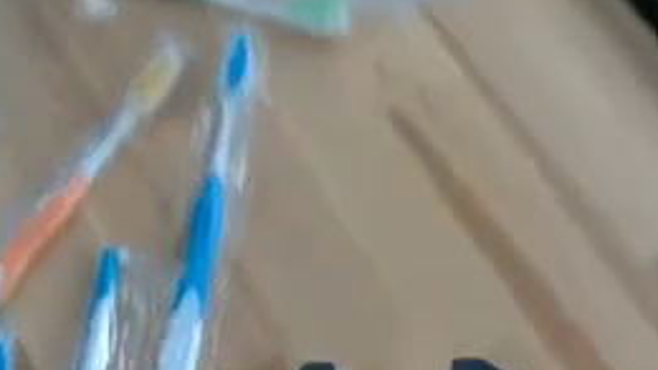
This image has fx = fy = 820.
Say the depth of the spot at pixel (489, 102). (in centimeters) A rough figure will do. Maybe 37cm.
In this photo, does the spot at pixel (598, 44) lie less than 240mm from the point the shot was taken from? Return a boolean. false
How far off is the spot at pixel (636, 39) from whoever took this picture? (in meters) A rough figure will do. The camera is 0.39m from the spot at pixel (636, 39).
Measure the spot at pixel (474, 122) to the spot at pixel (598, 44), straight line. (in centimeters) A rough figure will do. About 8cm, straight-line.
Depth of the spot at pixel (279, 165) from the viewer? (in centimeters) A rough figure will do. The spot at pixel (279, 165) sits about 34cm away.
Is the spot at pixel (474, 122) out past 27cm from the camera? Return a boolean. true
